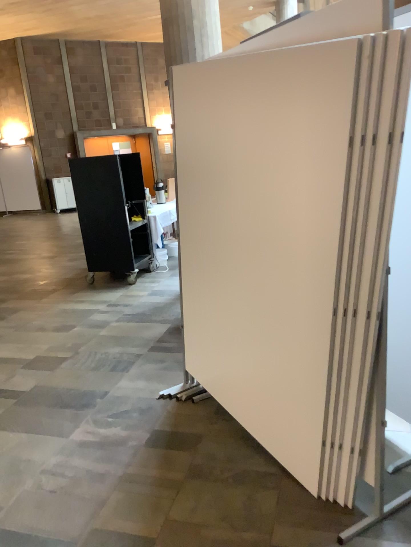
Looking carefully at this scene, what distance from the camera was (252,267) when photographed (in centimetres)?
205

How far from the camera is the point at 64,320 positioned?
175 inches

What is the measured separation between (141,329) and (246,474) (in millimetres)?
2094

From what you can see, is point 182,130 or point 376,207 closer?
point 376,207

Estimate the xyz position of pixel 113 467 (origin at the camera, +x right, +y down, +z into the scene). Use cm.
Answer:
(-47, 99, 228)

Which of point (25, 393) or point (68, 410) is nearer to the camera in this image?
point (68, 410)

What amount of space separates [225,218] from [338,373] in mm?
879

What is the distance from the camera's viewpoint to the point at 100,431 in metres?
2.59

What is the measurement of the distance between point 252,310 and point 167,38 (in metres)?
3.13

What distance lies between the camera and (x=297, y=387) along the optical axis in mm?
1937

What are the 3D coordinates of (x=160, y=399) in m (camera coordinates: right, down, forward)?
(-0.29, 0.80, 2.85)

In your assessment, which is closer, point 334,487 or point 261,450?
point 334,487

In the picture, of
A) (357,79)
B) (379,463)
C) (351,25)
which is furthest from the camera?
(379,463)

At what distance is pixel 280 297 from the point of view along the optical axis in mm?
1916

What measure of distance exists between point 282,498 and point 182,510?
444 millimetres

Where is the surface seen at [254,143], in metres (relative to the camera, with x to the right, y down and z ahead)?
(0.20, -0.53, 1.85)

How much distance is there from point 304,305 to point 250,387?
0.67 meters

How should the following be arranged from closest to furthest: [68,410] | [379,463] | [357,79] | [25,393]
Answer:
[357,79], [379,463], [68,410], [25,393]

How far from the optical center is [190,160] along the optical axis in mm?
2309

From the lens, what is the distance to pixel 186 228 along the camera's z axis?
8.32 feet

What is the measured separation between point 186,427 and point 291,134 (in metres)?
1.70

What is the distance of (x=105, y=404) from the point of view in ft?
9.44

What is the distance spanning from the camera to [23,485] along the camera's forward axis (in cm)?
222
